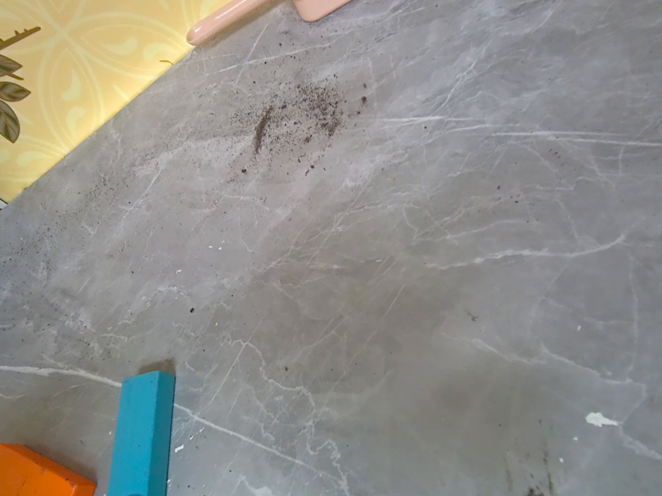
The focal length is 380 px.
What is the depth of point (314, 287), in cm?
22.6
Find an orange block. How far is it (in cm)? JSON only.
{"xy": [36, 487], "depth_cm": 23.8}
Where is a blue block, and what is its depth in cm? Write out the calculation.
Pixel: (138, 466)
Endpoints: (112, 458), (168, 463)
Apparent size = √((168 − 112)² + (463 − 458)²) = 56 px
Actual size ≈ 3.3 cm
Depth = focal length × actual size / apparent size = 380 × 3.3 / 56 = 22.4 cm
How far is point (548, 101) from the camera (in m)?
0.21
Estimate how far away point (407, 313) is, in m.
0.20
